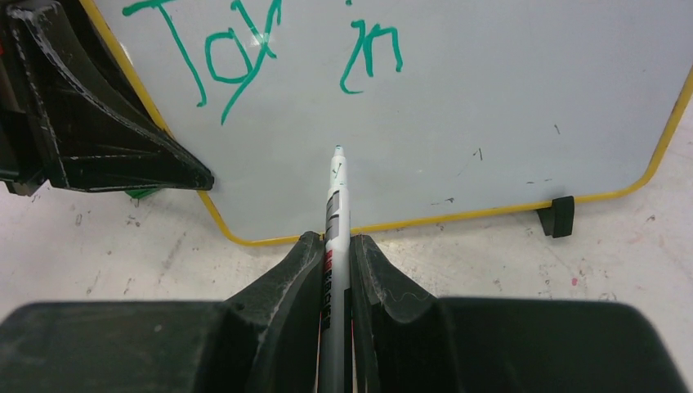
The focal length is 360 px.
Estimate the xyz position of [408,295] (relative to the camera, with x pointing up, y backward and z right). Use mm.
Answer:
(-22, -79, 14)

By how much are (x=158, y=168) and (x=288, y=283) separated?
0.546ft

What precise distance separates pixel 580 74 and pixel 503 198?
9.2 centimetres

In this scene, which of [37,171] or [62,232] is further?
[62,232]

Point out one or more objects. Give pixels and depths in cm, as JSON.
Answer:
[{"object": "white marker", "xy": [336, 192], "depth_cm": 15.2}]

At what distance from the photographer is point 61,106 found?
180 millimetres

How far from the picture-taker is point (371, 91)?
0.196 meters

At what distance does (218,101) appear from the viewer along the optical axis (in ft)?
0.648

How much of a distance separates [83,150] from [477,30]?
219 mm

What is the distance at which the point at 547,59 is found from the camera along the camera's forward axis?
17.4 cm

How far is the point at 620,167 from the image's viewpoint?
8.46 inches

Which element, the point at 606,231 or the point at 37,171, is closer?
the point at 37,171

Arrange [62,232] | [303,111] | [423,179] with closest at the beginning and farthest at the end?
[303,111]
[423,179]
[62,232]

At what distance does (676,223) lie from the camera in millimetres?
247

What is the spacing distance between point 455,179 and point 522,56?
0.086m

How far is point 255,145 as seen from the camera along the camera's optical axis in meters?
0.217

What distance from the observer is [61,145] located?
18.9cm

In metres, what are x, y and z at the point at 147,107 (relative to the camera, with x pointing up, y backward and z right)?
(0.051, -0.202, -0.112)
